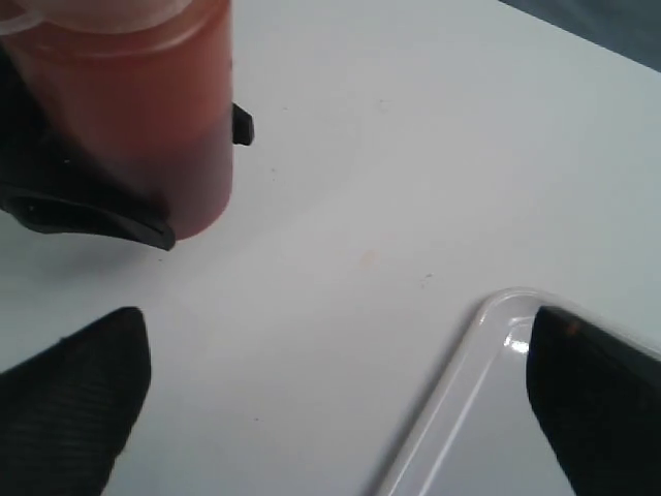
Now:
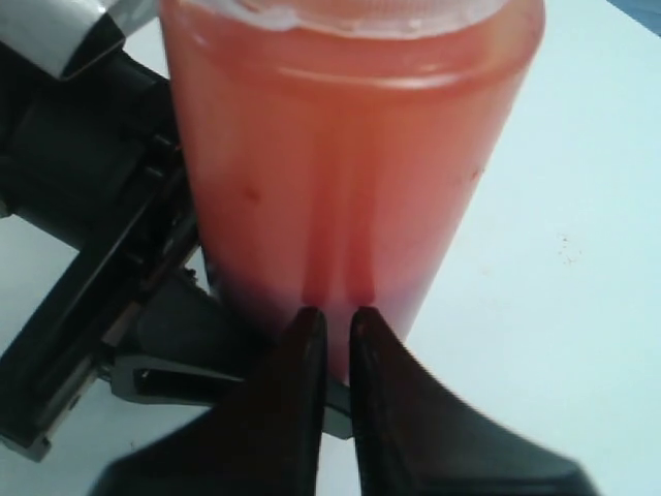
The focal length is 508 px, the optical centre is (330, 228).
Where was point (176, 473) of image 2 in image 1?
on the gripper
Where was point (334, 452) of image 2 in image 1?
[277, 223]
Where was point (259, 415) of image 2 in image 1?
on the gripper
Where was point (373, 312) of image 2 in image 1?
on the gripper
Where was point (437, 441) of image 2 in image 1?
on the gripper
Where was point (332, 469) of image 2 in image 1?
[278, 230]
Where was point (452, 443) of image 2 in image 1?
on the gripper
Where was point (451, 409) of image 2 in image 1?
on the gripper
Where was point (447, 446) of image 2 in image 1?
on the gripper
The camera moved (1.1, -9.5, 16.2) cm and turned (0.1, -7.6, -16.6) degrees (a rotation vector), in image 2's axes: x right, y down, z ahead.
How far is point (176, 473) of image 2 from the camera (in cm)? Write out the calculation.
In image 1: it moves with the camera, so can't triangulate
Depth by eye ≈ 5.3 cm
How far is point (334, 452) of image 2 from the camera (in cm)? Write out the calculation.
In image 1: (277, 223)
Lens distortion: small
Without the rotation = (277, 223) rotated by (-0.1, 7.6, 16.6) degrees = (347, 219)
Disparity in y = 219 - 452 = -233 px
Pixels from centre = 219 - 228 = -9 px
Depth = (focal length × move down - pixels from centre × move ahead) / disparity = (508 × (-9.5) - (-9) × 16.2) / (-233) = (-4826 - (-145.8)) / (-233) = -4680.2 / (-233) = 20.1 cm
